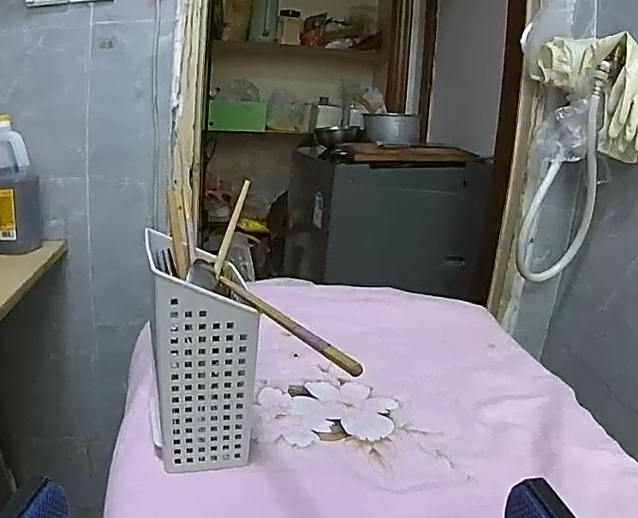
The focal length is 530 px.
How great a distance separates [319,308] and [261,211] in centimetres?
155.4

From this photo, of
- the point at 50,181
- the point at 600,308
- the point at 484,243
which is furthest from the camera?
the point at 484,243

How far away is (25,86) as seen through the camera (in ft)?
2.747

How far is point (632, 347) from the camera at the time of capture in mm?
873

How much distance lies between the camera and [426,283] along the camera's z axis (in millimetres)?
1514

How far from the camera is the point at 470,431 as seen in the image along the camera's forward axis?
46.5 centimetres

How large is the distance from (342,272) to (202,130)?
1.898 ft

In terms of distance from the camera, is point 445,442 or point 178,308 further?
point 445,442

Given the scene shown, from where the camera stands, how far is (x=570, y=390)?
0.555 m

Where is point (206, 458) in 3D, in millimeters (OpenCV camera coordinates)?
(-86, 153, 379)

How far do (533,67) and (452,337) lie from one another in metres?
0.648

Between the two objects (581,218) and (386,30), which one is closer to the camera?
(581,218)

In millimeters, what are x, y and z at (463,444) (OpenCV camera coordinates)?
(133, 164, 442)

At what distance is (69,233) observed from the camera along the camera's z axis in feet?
3.063

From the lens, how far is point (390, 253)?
1.461 m

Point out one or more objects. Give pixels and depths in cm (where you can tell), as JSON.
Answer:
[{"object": "wooden-handled utensil", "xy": [308, 340]}, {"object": "doorway", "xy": [364, 79], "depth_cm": 227.3}, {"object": "white perforated utensil holder", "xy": [205, 374], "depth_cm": 35.8}]

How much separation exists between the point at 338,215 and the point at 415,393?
90.7cm

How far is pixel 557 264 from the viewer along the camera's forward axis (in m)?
1.033
